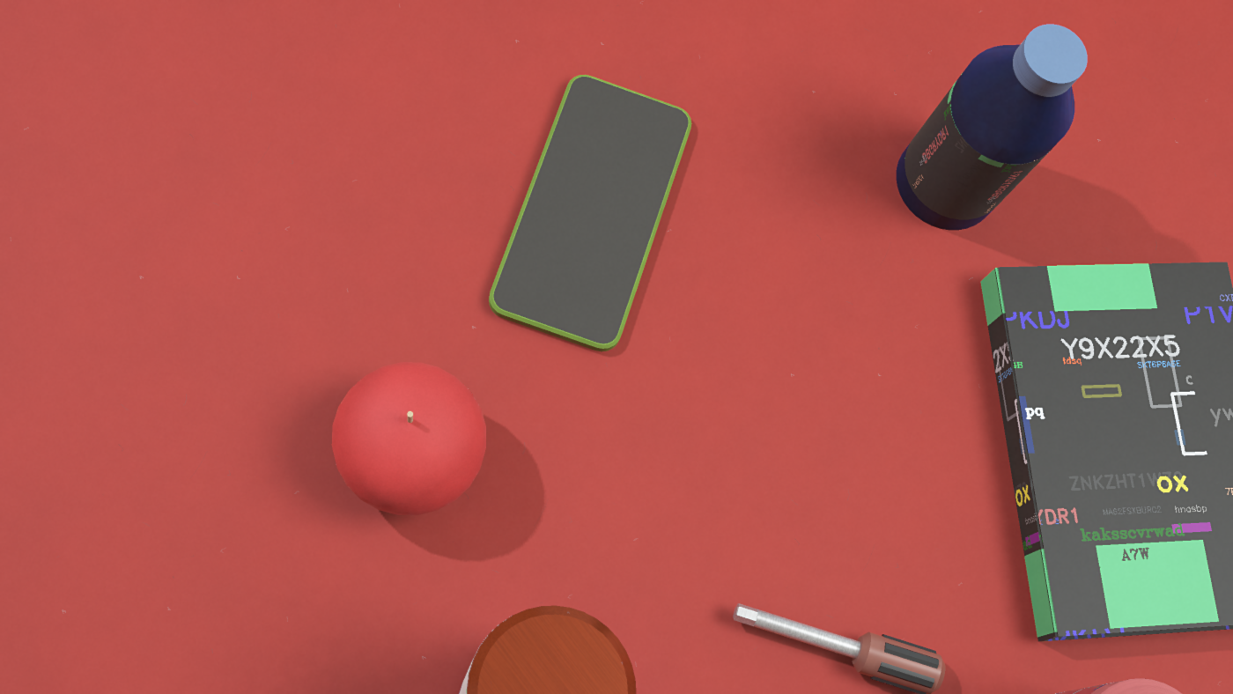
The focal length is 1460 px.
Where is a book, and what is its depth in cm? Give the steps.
Pixel: (1119, 442)
Edges: (1106, 264), (1117, 636)
Size in the image = √((1117 - 1106)² + (636 - 264)²) = 372 px
True size ≈ 19.3 cm
Depth = focal length × true size / size in the image = 1460 × 19.3 / 372 = 75.7 cm
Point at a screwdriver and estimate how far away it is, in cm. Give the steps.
Pixel: (864, 652)
Edges: (735, 611), (943, 677)
Size in the image = √((943 - 735)² + (677 - 611)²) = 218 px
True size ≈ 10.3 cm
Depth = focal length × true size / size in the image = 1460 × 10.3 / 218 = 69.0 cm
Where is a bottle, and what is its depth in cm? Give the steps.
Pixel: (992, 129)
Edges: (953, 85), (1036, 163)
Size in the image = √((1036 - 953)² + (163 - 85)²) = 114 px
True size ≈ 5.5 cm
Depth = focal length × true size / size in the image = 1460 × 5.5 / 114 = 70.4 cm
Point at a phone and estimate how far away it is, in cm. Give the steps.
Pixel: (591, 213)
Edges: (527, 190), (655, 235)
Size in the image = √((655 - 527)² + (235 - 190)²) = 136 px
True size ≈ 6.9 cm
Depth = focal length × true size / size in the image = 1460 × 6.9 / 136 = 74.1 cm
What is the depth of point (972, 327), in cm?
76.9
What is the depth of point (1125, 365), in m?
0.750
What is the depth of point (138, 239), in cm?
72.1
